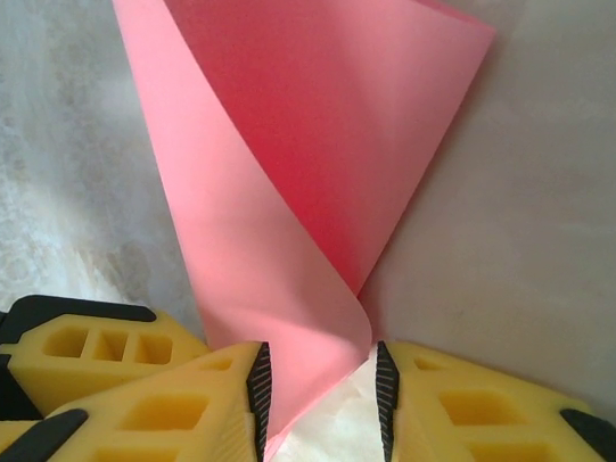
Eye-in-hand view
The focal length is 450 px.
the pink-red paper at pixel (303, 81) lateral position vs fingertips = 0.4 centimeters left
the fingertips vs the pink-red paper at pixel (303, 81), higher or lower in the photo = lower
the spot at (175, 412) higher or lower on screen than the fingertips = lower
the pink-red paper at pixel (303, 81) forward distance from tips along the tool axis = 1.8 centimeters
